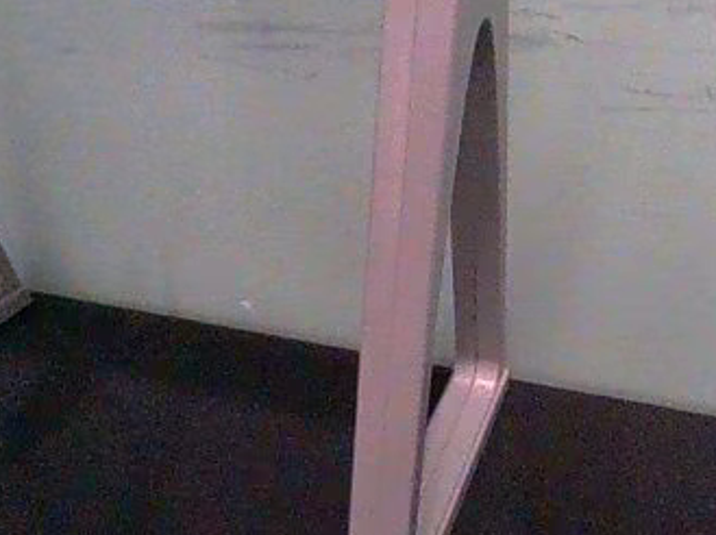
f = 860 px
The camera is separated from point <451, 442> by 362mm.
Of point <488, 194> and point <62, 201>, the one nearer the lens is point <488, 194>.
Point <66, 114> lies at a distance from point <451, 442> of about 265mm.
Along the camera's viewing axis, point <251, 283> is 471mm out.
